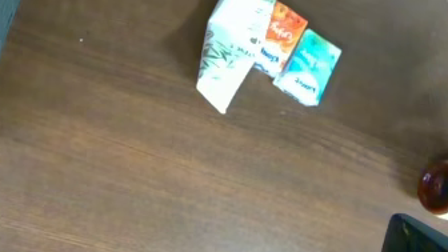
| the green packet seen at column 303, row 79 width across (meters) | 0.048 |
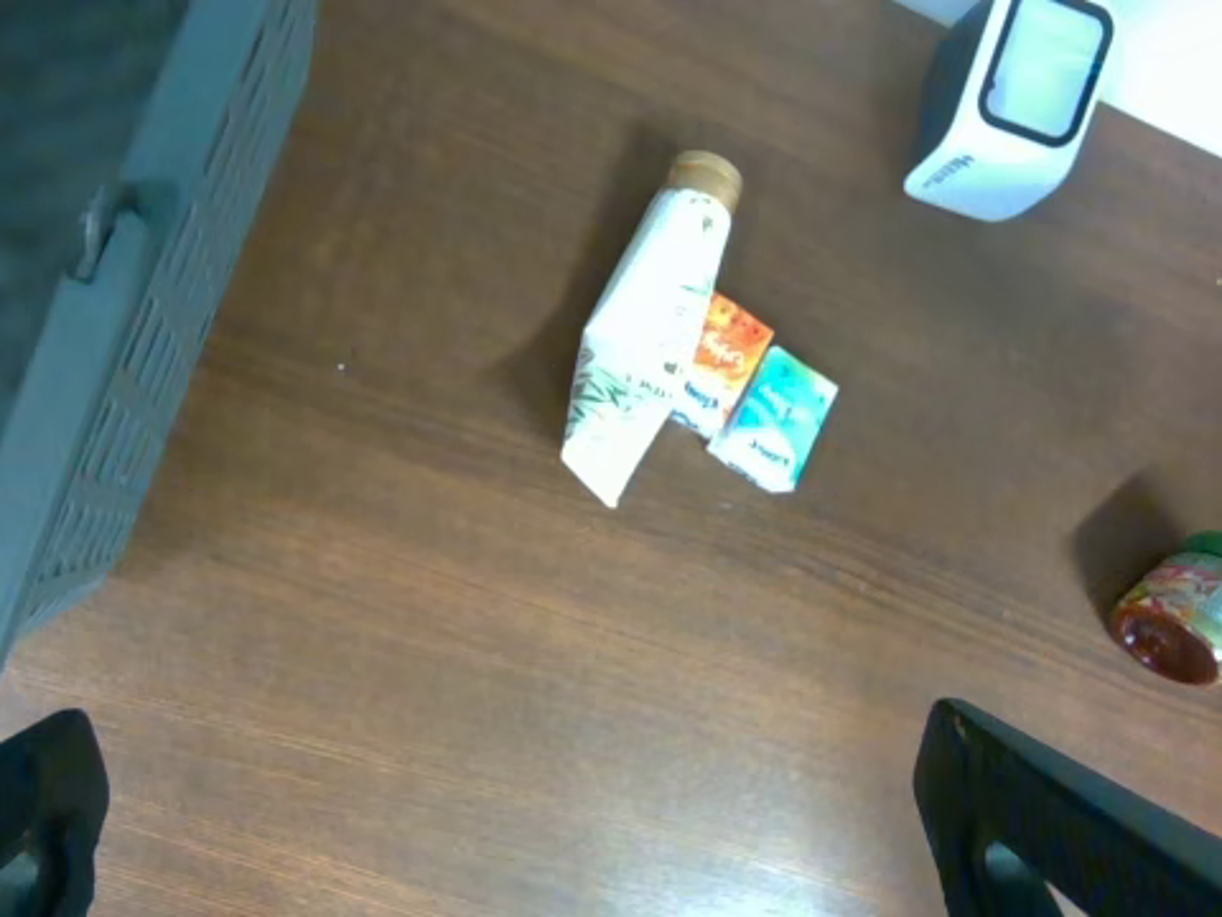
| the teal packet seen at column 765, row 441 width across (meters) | 0.050 |
